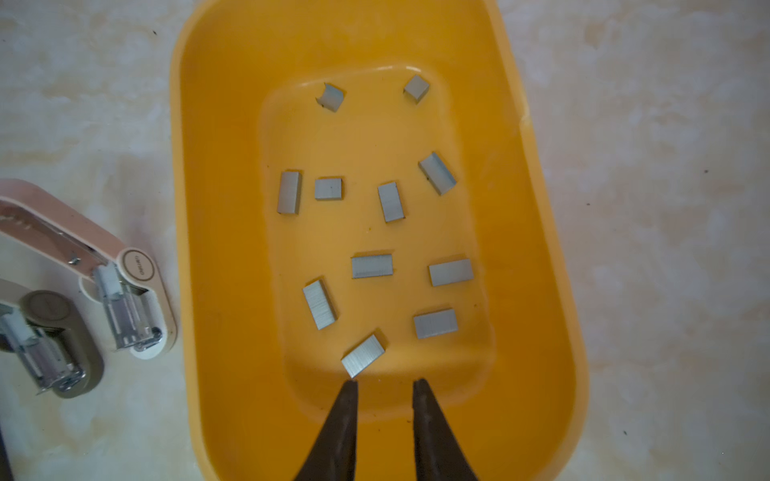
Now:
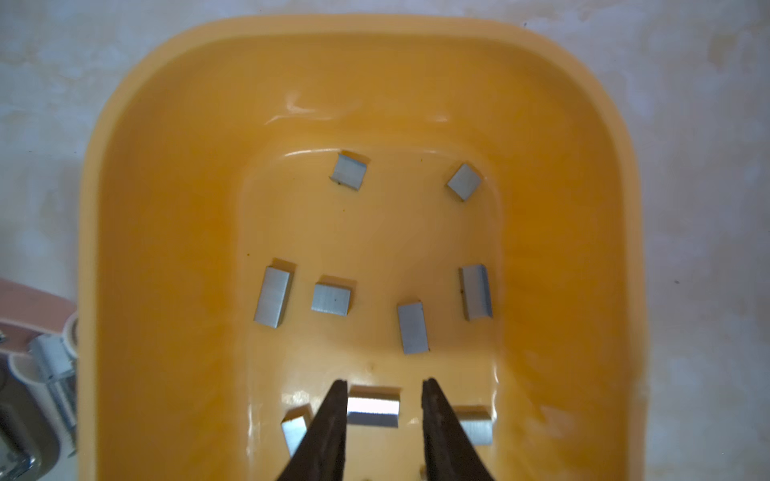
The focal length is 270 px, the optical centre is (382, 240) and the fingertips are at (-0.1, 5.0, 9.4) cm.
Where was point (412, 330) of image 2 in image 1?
[390, 203]
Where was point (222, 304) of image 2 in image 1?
[256, 202]
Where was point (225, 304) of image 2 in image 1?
[258, 201]
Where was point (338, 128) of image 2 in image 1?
[321, 68]
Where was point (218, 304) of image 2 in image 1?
[254, 202]
